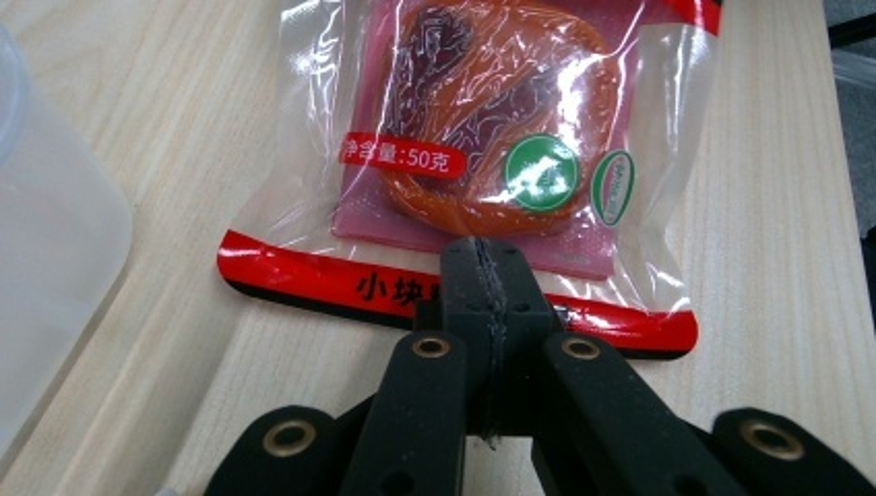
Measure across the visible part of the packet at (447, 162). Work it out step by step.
Physical span: about 12.0 cm
Opposite edges: (277, 150), (687, 179)
Apparent span = sqrt((687 - 277)^2 + (179 - 150)^2) = 411 px
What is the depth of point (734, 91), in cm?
15.0
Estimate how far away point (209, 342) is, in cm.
10.5
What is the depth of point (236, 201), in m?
0.119
